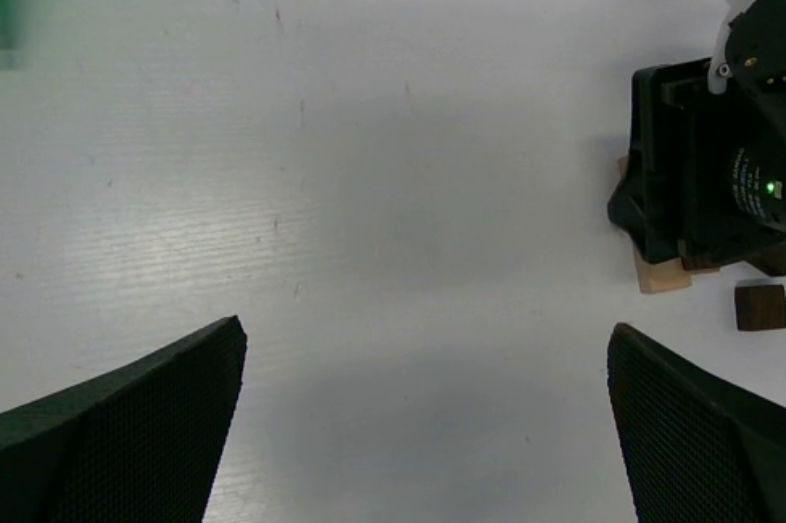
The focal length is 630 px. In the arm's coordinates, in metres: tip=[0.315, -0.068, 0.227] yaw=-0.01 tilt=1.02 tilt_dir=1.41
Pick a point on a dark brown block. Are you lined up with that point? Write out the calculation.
Dark brown block: at (759, 303)
Going straight down, the gripper lands at: (349, 332)
Offset right in the picture ≈ 0.268 m
Offset up in the picture ≈ 0.022 m
Picture right, in the arm's axes = (cos(yaw), sin(yaw)) = (cos(-0.01), sin(-0.01)) = (1.000, -0.010)
Picture up, in the arm's axes = (-sin(yaw), cos(yaw)) = (0.010, 1.000)
Move = offset right × picture right + offset up × picture up = 0.268 × (1.000, -0.010) + 0.022 × (0.010, 1.000) = (0.268, 0.019) m
Goal = tip + move = (0.315, -0.068) + (0.268, 0.019) = (0.583, -0.049) m
Distance to move = √(0.268² + 0.019²) = 0.269 m
Lined up (within 0.02 m)? 0.269 ≥ 0.02, so no
